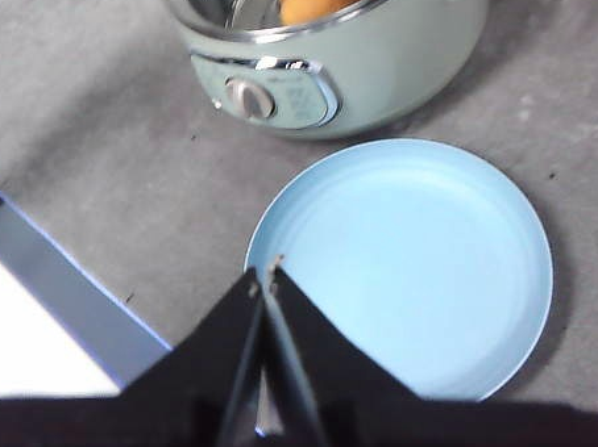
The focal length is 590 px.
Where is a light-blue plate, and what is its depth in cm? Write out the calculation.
Pixel: (419, 249)
Opposite edges: (308, 168), (535, 341)
Span in pixels = sqrt((535 - 308)^2 + (341 - 168)^2) = 285 px
Physical span: about 19.3 cm
Depth = focal length * physical span / span in pixels = 590 * 19.3 / 285 = 40.0 cm
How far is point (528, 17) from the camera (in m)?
0.49
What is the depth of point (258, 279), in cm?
12.3
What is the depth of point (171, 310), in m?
0.46
